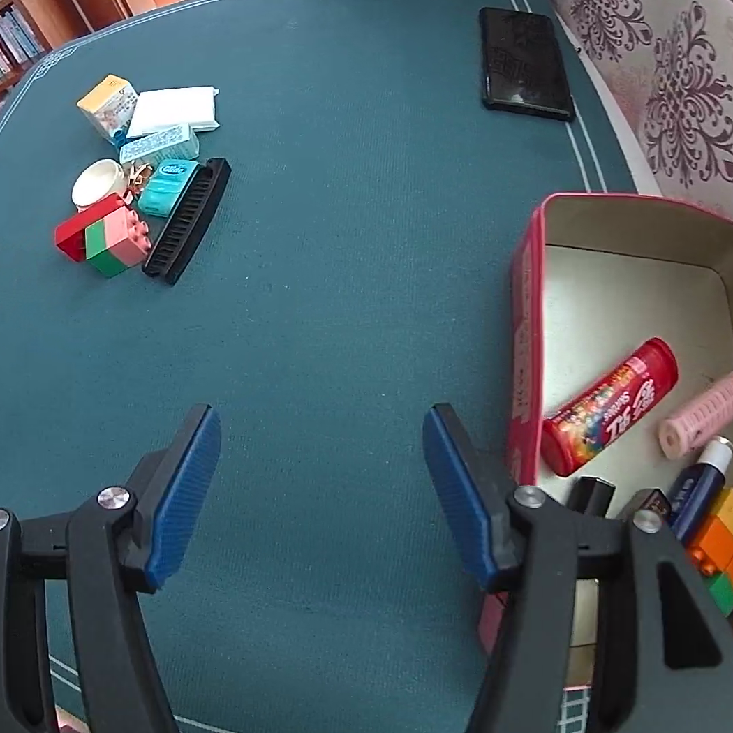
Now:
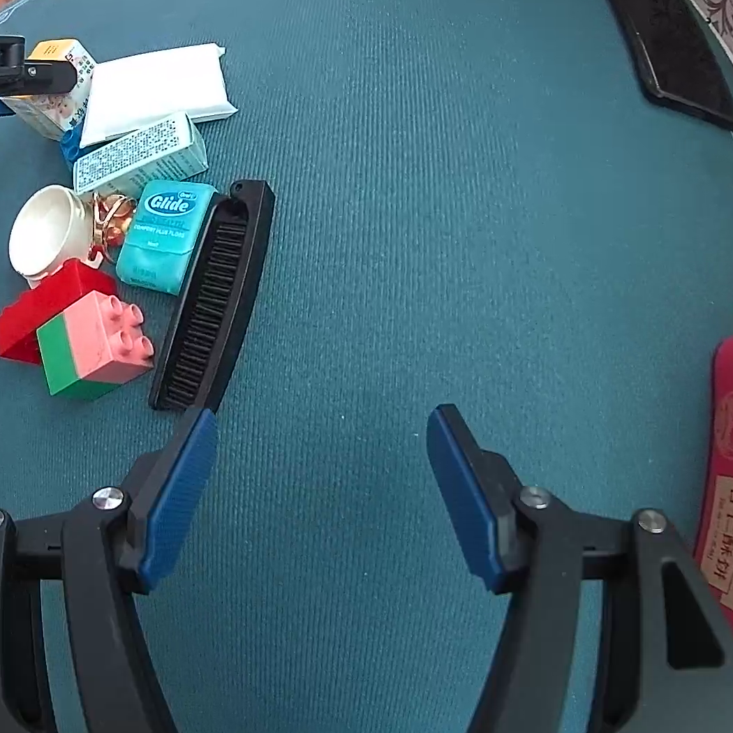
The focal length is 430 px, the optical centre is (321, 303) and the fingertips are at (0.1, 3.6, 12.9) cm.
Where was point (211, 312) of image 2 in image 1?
[182, 226]
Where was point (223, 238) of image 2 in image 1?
[197, 186]
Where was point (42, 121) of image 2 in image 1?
[102, 122]
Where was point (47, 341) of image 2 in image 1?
[91, 233]
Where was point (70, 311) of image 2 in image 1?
[108, 216]
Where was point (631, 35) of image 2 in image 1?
[486, 66]
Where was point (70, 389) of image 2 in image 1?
[99, 257]
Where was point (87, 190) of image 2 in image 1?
[127, 161]
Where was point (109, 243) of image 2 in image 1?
[136, 188]
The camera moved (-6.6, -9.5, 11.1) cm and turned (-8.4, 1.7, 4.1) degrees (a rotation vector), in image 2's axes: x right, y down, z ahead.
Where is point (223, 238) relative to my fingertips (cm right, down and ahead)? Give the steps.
Same point in image 1: (197, 186)
Lens distortion: too large to triangulate
Depth by eye ≈ 17.1 cm
Right of the camera ≈ -4.0 cm
Down from the camera ≈ -2.7 cm
From the fingertips = (right, down, depth) − fingertips = (-4.0, -2.7, 17.1) − (0.1, 3.6, 12.9) = (-4.1, -6.3, 4.2) cm
Between the fingers? no
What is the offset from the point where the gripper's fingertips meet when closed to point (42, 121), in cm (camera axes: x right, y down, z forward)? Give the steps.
Same point in image 1: (102, 122)
Lens distortion: too large to triangulate
Depth by eye ≈ 19.2 cm
Right of the camera ≈ -16.1 cm
Down from the camera ≈ -10.5 cm
From the fingertips = (right, down, depth) − fingertips = (-16.1, -10.5, 19.2) − (0.1, 3.6, 12.9) = (-16.2, -14.1, 6.3) cm
Between the fingers? no
